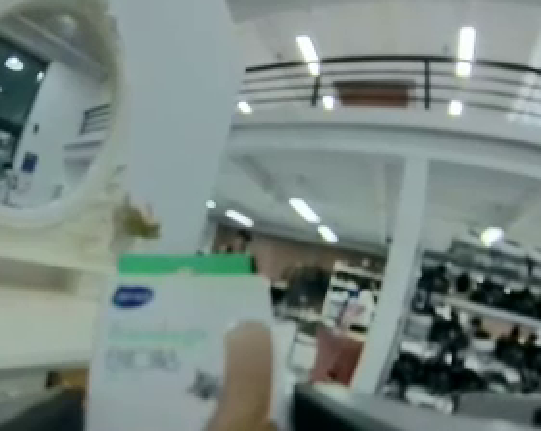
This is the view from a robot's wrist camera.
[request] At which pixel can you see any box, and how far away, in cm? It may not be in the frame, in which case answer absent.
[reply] <189, 410>, 7.4 centimetres
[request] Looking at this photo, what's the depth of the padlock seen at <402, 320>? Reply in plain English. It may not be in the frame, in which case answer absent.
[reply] absent
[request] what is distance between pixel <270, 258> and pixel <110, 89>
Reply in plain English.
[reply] roughly 568.8 centimetres
